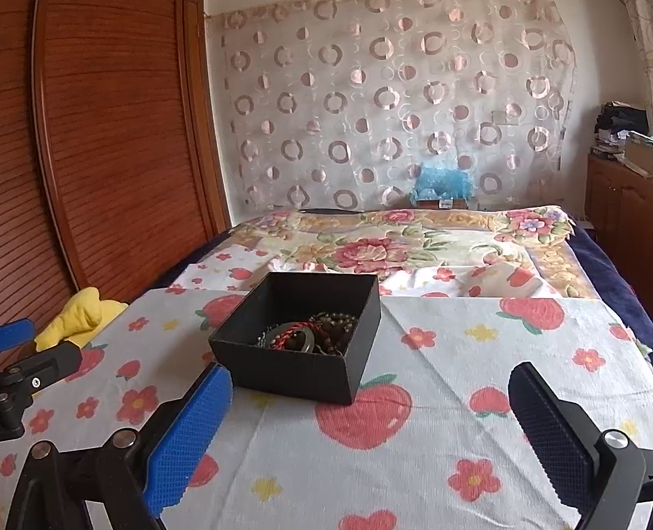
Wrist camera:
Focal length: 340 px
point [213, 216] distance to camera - 1.48 m
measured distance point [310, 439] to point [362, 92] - 2.05 m
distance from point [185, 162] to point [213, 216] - 0.29 m
